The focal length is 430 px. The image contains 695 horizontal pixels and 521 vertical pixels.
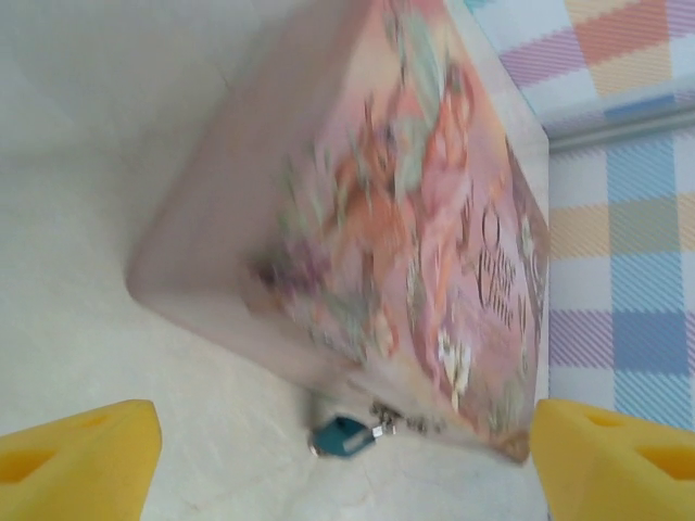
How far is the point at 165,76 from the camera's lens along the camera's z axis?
182 mm

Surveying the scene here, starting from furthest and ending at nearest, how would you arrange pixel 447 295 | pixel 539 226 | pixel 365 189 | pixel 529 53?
1. pixel 529 53
2. pixel 539 226
3. pixel 447 295
4. pixel 365 189

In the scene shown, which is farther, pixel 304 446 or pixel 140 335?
pixel 304 446

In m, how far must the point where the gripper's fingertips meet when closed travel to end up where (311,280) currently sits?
0.04

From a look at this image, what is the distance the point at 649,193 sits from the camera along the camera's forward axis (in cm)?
65.0

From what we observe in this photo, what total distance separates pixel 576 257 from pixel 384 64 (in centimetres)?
65.7

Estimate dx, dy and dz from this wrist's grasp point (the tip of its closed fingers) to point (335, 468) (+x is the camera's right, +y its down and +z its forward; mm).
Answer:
(-5, 88, 160)

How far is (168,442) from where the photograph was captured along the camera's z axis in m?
0.17

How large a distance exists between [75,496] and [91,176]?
125 mm

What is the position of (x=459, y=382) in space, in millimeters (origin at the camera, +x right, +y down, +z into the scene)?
(54, 55, 194)

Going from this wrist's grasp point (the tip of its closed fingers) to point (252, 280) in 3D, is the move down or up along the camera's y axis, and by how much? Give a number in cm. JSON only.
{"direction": "up", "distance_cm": 3.0}

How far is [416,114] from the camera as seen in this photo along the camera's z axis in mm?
174

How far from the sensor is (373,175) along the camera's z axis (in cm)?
14.7

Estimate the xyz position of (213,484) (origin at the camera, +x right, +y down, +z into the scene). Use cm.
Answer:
(-5.7, 10.0, 18.9)

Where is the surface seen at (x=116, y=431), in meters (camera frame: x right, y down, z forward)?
(-0.041, 0.031, 0.078)

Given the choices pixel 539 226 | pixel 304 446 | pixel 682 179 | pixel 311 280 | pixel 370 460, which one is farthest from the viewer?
pixel 682 179

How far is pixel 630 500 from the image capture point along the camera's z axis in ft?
0.21

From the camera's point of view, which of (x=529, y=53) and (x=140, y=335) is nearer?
(x=140, y=335)

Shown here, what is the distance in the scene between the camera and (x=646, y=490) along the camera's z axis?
0.199 ft

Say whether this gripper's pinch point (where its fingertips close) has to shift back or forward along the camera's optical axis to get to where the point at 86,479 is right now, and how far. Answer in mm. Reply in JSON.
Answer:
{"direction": "back", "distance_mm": 24}

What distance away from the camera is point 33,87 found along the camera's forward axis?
0.14 meters

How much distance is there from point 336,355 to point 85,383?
0.306 feet

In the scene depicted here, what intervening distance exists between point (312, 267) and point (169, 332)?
8.9 centimetres

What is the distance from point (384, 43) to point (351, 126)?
44 mm

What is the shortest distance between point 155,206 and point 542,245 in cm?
26.4

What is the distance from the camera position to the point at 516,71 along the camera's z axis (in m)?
0.58

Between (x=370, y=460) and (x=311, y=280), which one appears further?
(x=370, y=460)
